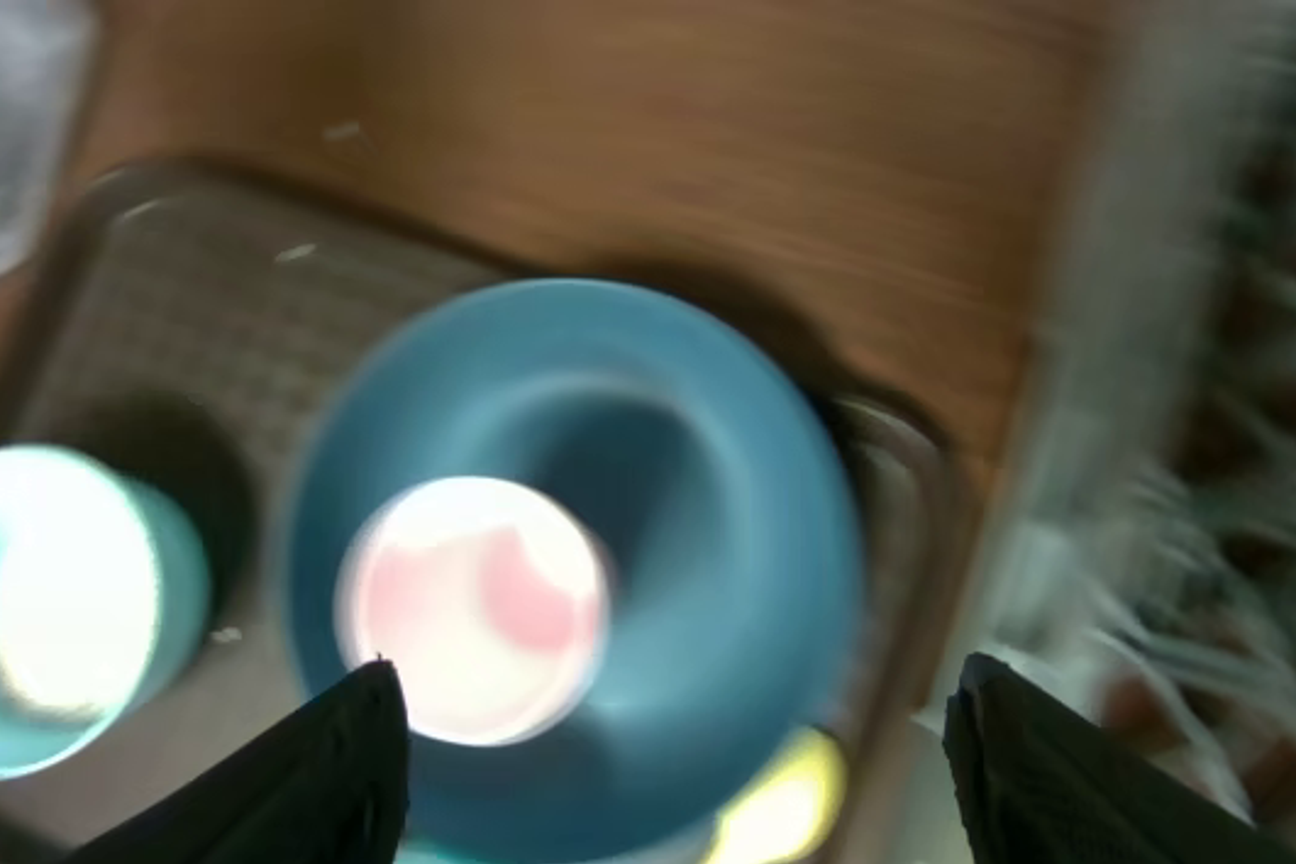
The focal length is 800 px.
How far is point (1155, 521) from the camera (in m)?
0.288
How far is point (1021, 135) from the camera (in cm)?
32.3
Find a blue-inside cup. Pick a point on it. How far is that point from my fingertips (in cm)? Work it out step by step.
Where the fingertips would meet: pixel (662, 726), depth ≈ 9.5 cm
Blue-inside cup: pixel (23, 489), depth ≈ 30.9 cm
Ahead = object depth − fingertip depth = 30.9 − 9.5 = 21.4 cm
Right of the fingertips ≈ -25.2 cm
Down from the fingertips ≈ -1.4 cm
Total distance = √(ahead² + right² + down²) = √(21.4² + (-25.2)² + (-1.4)²) = 33.1 cm
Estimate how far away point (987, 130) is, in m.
0.325
